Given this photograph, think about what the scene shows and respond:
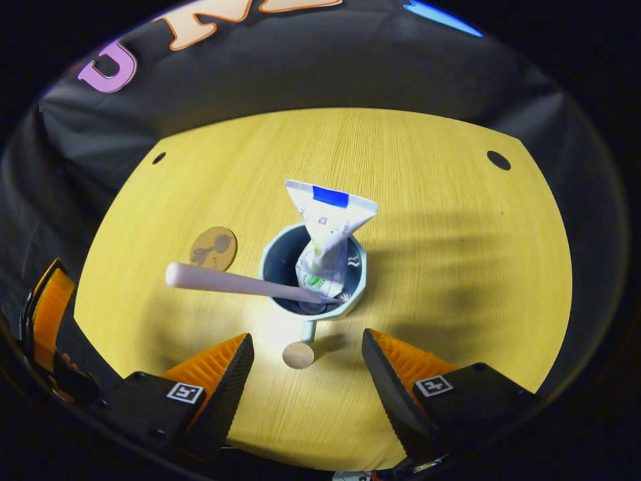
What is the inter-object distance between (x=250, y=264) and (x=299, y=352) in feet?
0.56

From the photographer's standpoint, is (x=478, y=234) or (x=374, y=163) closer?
(x=478, y=234)

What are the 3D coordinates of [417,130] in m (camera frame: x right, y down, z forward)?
(0.189, -0.238, 0.329)

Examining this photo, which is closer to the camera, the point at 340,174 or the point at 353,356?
the point at 353,356

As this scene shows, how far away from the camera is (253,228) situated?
0.928 ft

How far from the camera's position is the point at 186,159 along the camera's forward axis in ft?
1.38

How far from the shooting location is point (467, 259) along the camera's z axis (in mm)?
211

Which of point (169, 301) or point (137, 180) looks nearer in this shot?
point (169, 301)

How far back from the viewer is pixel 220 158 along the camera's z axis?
1.254 feet

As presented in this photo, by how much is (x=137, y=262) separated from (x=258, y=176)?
305 millimetres

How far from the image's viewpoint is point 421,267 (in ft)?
0.72

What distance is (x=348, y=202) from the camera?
101 mm

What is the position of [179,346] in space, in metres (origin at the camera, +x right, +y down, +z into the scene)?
(-0.195, 0.169, 0.218)

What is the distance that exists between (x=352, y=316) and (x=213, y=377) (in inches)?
6.22

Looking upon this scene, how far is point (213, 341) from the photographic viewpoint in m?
0.22

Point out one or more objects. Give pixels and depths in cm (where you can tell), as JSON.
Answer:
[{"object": "yellow desktop", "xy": [445, 280], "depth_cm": 20.6}, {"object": "pale blue cup", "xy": [358, 290], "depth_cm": 12.6}, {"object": "white toothpaste tube", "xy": [326, 237], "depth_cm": 11.3}, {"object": "pale toothbrush", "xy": [232, 282]}, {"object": "round brown coaster", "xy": [213, 247], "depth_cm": 27.7}]

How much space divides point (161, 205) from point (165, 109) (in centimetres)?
35.7

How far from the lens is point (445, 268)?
0.21 m
